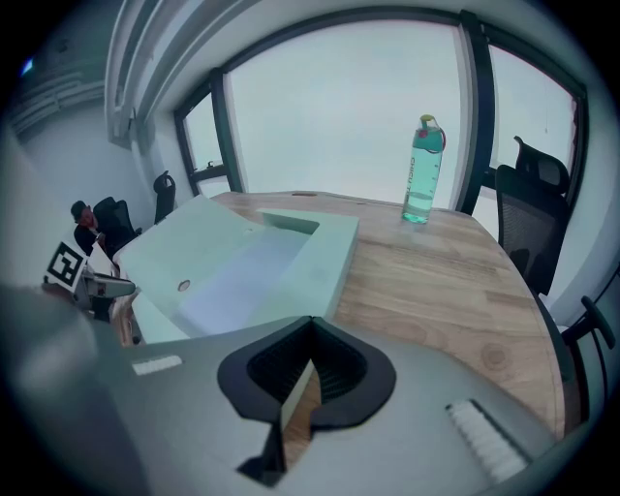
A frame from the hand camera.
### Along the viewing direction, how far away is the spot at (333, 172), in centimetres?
83.6 centimetres

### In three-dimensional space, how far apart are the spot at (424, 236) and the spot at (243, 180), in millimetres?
1381 millimetres

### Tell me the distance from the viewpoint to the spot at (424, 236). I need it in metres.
0.294 metres

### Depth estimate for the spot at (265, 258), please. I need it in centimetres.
25.3 centimetres

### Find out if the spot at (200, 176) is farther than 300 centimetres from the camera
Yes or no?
no

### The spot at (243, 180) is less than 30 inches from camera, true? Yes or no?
no

